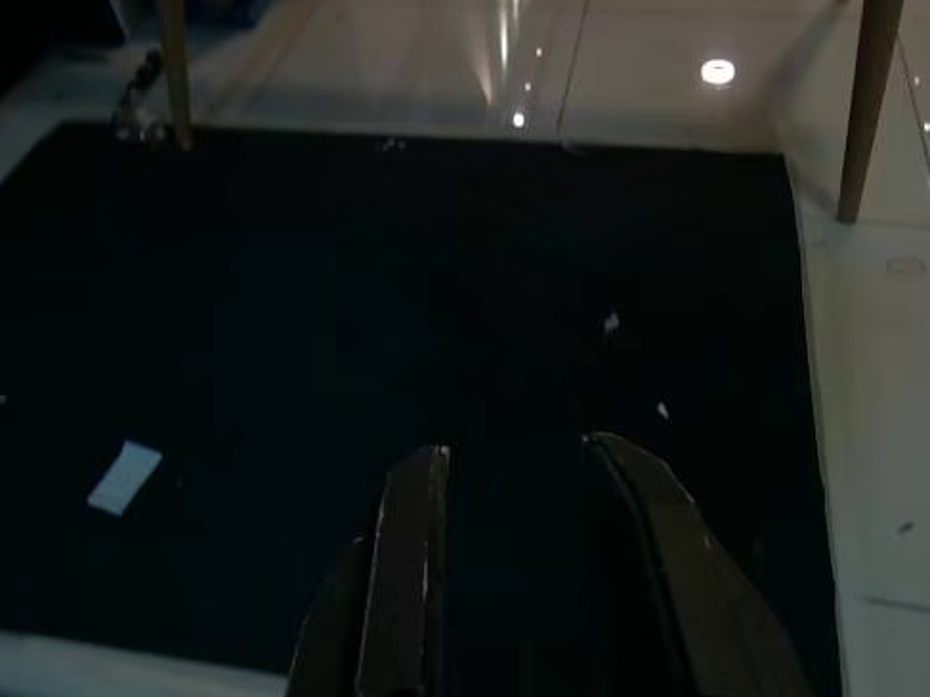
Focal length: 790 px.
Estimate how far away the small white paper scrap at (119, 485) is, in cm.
87.4
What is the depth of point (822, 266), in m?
1.015
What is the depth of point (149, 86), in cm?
144.7
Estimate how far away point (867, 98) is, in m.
0.951
